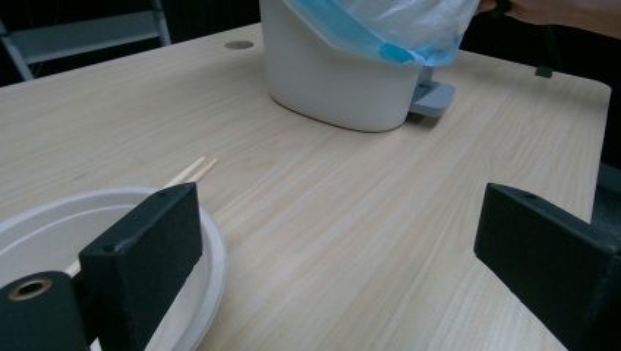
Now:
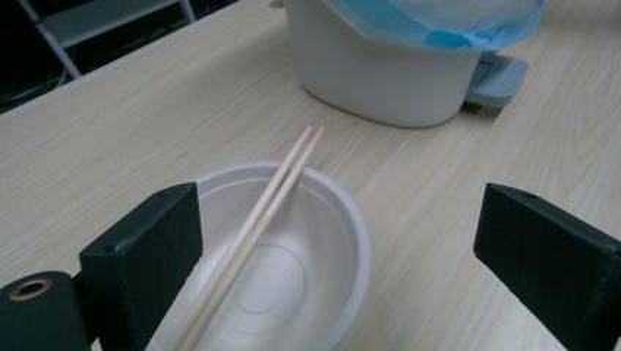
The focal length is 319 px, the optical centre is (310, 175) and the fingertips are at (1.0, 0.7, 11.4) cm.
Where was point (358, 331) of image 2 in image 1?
out of view
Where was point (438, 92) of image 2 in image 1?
[388, 101]
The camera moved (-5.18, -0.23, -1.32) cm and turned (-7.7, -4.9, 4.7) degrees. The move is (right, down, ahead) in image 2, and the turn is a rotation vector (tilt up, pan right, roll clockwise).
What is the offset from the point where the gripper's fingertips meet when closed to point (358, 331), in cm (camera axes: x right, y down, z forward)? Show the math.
Same point in image 1: out of view, so can't triangulate
Estimated depth ≈ 17.6 cm
Right of the camera = (x − centre x) × depth / focal length = (358 − 310) × 17.6 / 319 = 2.6 cm
Down from the camera = (y − centre y) × depth / focal length = (331 − 175) × 17.6 / 319 = 8.6 cm
From the fingertips = (right, down, depth) − fingertips = (2.6, 8.6, 17.6) − (1.0, 0.7, 11.4) = (1.6, 7.9, 6.2) cm
Would the fingertips close on that exact spot? no
